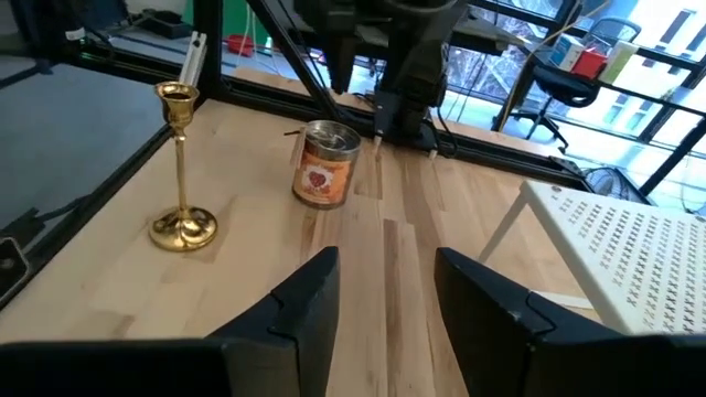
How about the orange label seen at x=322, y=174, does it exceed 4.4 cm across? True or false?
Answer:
true
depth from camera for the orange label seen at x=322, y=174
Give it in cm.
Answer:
roughly 43.8 cm
